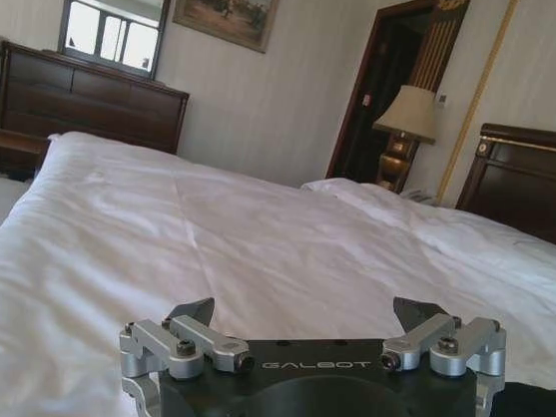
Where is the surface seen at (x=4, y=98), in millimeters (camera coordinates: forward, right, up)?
(2532, -1748, 705)

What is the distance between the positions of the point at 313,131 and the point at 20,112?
7.872ft

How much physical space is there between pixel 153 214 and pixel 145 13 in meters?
2.826

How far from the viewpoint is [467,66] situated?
8.435ft

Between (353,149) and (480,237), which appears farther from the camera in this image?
(353,149)

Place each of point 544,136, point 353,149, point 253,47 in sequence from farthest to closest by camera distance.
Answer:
point 353,149, point 253,47, point 544,136

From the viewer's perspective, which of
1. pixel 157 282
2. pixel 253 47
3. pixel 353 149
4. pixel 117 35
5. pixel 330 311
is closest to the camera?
pixel 157 282

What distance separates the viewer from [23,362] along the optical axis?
33.1cm

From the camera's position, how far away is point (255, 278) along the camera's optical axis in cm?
62.5

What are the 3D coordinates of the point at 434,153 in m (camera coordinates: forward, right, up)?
(2.703, 1.082, 0.382)

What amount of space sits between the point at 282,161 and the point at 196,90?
1031 mm

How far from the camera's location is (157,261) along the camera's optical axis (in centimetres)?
58.7

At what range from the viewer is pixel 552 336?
77.3cm

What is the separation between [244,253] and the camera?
733 mm

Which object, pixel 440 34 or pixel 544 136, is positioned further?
pixel 440 34

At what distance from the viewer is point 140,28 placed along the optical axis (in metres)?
3.072

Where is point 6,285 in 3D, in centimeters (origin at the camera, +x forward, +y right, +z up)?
(43.7, -30.2, -8.6)

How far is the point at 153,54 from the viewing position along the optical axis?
123.55 inches

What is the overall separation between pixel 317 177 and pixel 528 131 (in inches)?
85.88

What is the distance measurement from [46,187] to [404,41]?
3.591 metres

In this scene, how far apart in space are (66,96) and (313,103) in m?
2.102

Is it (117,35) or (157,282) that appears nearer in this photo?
(157,282)

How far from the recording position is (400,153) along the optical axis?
271.6 cm
